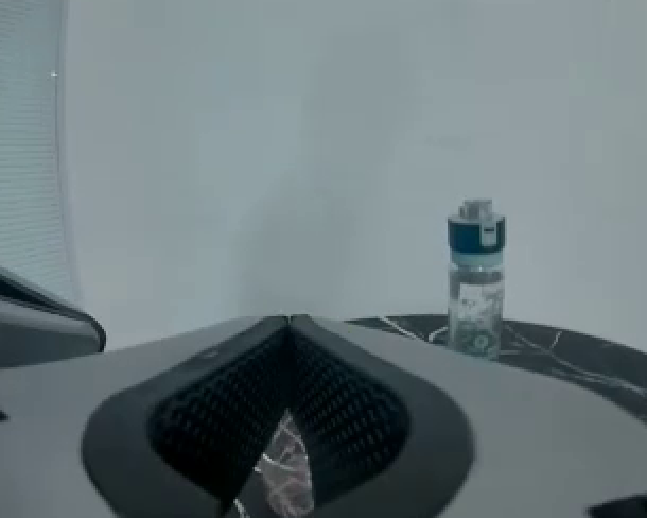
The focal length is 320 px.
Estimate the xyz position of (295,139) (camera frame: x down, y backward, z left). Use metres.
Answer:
(-0.291, -0.743, 0.067)

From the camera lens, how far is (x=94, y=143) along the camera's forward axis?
37.01 inches

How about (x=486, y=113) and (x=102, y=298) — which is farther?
(x=102, y=298)

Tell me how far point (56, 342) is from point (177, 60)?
0.970 m

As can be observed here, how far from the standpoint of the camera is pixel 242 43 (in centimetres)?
70.1

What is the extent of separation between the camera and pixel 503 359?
489 mm

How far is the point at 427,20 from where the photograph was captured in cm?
54.8

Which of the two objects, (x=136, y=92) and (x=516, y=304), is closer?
(x=516, y=304)

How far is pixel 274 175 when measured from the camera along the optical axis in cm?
78.8

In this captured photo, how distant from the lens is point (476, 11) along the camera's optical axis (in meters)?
0.506

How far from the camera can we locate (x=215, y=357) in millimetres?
86

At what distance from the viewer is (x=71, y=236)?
3.254 ft

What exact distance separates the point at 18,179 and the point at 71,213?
0.756 feet

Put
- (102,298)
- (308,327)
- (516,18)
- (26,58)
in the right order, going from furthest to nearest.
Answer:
(102,298) > (26,58) > (516,18) > (308,327)

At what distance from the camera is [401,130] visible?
658mm

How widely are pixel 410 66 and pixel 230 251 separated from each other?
26.64 inches

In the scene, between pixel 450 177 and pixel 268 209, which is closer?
pixel 450 177

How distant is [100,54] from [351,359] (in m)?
1.355

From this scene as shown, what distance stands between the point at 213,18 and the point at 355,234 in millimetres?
734

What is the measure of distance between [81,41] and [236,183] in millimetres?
847

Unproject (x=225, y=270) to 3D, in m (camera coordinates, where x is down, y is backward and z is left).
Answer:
(0.041, -0.922, 0.280)

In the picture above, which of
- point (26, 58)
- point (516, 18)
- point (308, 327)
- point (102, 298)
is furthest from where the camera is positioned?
point (102, 298)

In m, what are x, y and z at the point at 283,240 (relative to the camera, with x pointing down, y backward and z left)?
(-0.045, -0.840, 0.105)
